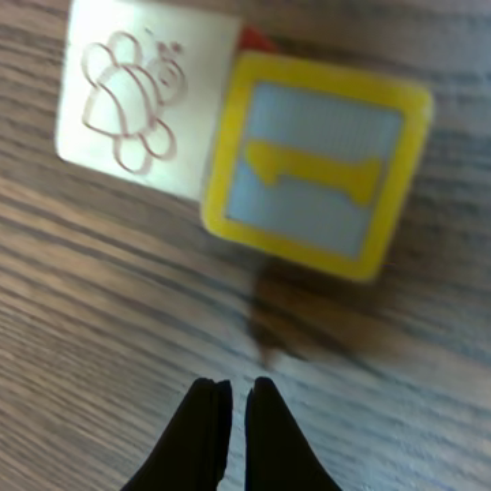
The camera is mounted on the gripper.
Q: If a pointer moved straight across the picture from left to right, would it pass the bee drawing before the yellow-framed cube seen at (315, 167)?
A: Yes
Q: If the robot grabbed the bee drawing when it meant to grab the yellow-framed cube seen at (315, 167), did it err to the left or right?
A: Left
